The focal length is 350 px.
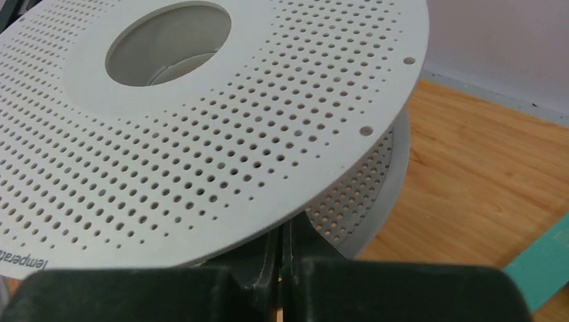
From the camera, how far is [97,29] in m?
0.15

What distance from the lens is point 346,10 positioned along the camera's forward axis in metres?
0.13

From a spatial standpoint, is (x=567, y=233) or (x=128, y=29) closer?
(x=128, y=29)

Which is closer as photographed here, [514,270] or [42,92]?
[42,92]

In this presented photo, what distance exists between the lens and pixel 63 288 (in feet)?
0.11

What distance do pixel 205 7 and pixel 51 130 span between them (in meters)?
0.08

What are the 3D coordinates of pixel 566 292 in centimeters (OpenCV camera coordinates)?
(28.0, 13.1, 34.1)

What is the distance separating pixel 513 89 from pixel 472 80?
56mm

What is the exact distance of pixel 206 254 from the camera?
3.19 inches

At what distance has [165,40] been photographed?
0.520 ft

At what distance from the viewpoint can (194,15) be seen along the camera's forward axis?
154 millimetres

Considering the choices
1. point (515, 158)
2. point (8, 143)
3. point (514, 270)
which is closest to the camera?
point (8, 143)

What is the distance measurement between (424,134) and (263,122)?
17.69 inches

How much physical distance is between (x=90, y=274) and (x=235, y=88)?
0.287 feet

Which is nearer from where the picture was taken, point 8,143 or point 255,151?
point 255,151

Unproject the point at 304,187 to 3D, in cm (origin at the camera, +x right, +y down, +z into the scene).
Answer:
(0.5, 0.7, 8.6)

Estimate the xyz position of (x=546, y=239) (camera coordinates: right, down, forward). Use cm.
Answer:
(25.2, 7.5, 33.0)

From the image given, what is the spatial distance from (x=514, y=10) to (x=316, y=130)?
451 mm

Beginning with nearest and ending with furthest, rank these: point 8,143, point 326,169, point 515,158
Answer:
point 326,169, point 8,143, point 515,158

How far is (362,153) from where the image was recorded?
89 millimetres

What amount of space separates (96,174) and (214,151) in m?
0.04

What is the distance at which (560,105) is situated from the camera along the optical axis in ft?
1.50

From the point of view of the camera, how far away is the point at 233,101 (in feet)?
0.36
